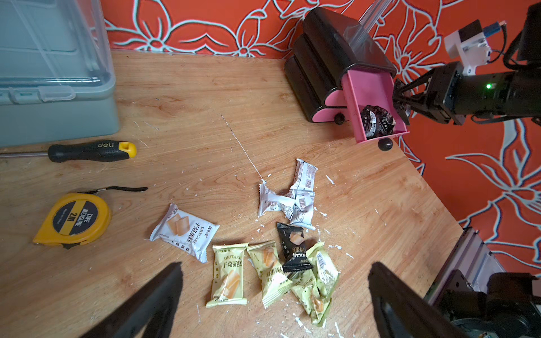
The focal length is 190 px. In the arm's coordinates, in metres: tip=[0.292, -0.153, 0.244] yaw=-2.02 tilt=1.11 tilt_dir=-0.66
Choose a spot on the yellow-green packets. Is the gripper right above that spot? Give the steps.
Yellow-green packets: pixel (228, 274)
Going straight down, the gripper lands at: (214, 289)
Error right in the picture ≈ 0.015 m
Error up in the picture ≈ 0.016 m
Picture right, in the arm's axes = (cos(yaw), sin(yaw)) = (cos(-2.02), sin(-2.02)) = (-0.434, -0.901)
Picture up, in the arm's axes = (-sin(yaw), cos(yaw)) = (0.901, -0.434)
Move = error right * picture right + error up * picture up = 0.015 * (-0.434, -0.901) + 0.016 * (0.901, -0.434) = (0.008, -0.020) m
New position = tip + move = (0.292, -0.153) + (0.008, -0.020) = (0.300, -0.173) m
Length of the move = sqrt(0.008^2 + (-0.020)^2) = 0.022 m
Lined up (within 0.02 m)? 0.022 >= 0.02, so no
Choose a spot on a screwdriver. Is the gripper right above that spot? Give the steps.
Screwdriver: pixel (90, 150)
Going straight down, the gripper lands at: (214, 289)
Error right in the picture ≈ -0.203 m
Error up in the picture ≈ 0.156 m
Picture right, in the arm's axes = (cos(yaw), sin(yaw)) = (cos(-2.02), sin(-2.02)) = (-0.434, -0.901)
Picture up, in the arm's axes = (-sin(yaw), cos(yaw)) = (0.901, -0.434)
Move = error right * picture right + error up * picture up = -0.203 * (-0.434, -0.901) + 0.156 * (0.901, -0.434) = (0.229, 0.115) m
New position = tip + move = (0.292, -0.153) + (0.229, 0.115) = (0.521, -0.038) m
Length of the move = sqrt(0.229^2 + 0.115^2) = 0.256 m
Lined up (within 0.02 m)? 0.256 >= 0.02, so no
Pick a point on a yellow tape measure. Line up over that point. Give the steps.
Yellow tape measure: pixel (73, 219)
Going straight down, the gripper lands at: (214, 289)
Error right in the picture ≈ -0.182 m
Error up in the picture ≈ 0.067 m
Picture right, in the arm's axes = (cos(yaw), sin(yaw)) = (cos(-2.02), sin(-2.02)) = (-0.434, -0.901)
Picture up, in the arm's axes = (-sin(yaw), cos(yaw)) = (0.901, -0.434)
Move = error right * picture right + error up * picture up = -0.182 * (-0.434, -0.901) + 0.067 * (0.901, -0.434) = (0.139, 0.135) m
New position = tip + move = (0.292, -0.153) + (0.139, 0.135) = (0.431, -0.018) m
Length of the move = sqrt(0.139^2 + 0.135^2) = 0.194 m
Lined up before the move (within 0.02 m)? 0.194 >= 0.02, so no
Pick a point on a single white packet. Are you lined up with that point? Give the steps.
Single white packet: pixel (184, 231)
Going straight down, the gripper lands at: (214, 289)
Error right in the picture ≈ -0.054 m
Error up in the picture ≈ 0.066 m
Picture right, in the arm's axes = (cos(yaw), sin(yaw)) = (cos(-2.02), sin(-2.02)) = (-0.434, -0.901)
Picture up, in the arm's axes = (-sin(yaw), cos(yaw)) = (0.901, -0.434)
Move = error right * picture right + error up * picture up = -0.054 * (-0.434, -0.901) + 0.066 * (0.901, -0.434) = (0.083, 0.020) m
New position = tip + move = (0.292, -0.153) + (0.083, 0.020) = (0.375, -0.133) m
Length of the move = sqrt(0.083^2 + 0.020^2) = 0.085 m
Lined up (within 0.02 m)? 0.085 >= 0.02, so no
